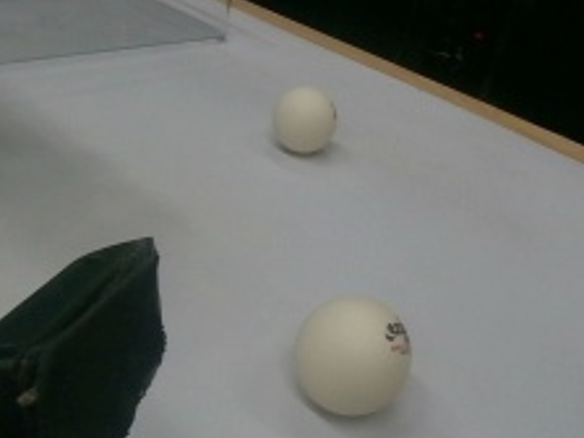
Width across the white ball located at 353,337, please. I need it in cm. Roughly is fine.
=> roughly 4 cm
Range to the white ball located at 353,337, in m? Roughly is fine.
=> roughly 0.18 m
